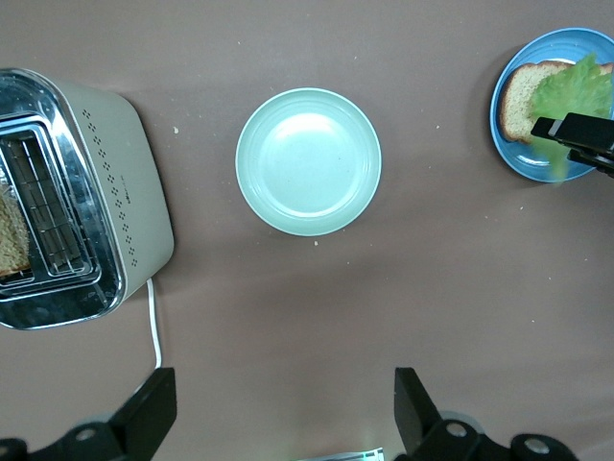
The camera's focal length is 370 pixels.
Q: Where does the toaster @ column 82, row 187 sit, left or right, with respect to the gripper?
A: left
Q: Lining up with the plate @ column 308, row 148 — what's the left/right and up/down move for the gripper?
A: 0.7 cm to the right; 15.0 cm up
Q: Compute the distance along the gripper's forward axis from the finger tips to the plate @ column 308, row 148.
A: 36.8 cm
Q: By how much should the gripper move forward to bring its tips level with the toaster @ column 82, row 187?
A: 19.3 cm
Q: Gripper-frame vertical error to the toaster @ column 82, row 187?
A: 9.0 cm up
